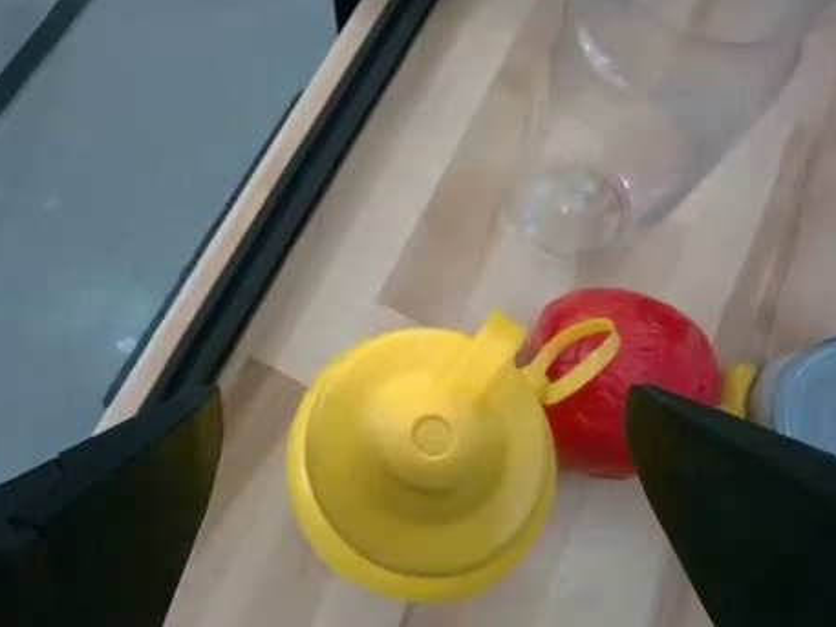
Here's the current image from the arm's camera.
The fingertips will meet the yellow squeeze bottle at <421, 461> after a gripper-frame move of 0.2 cm left, 0.3 cm down and 1.3 cm back.
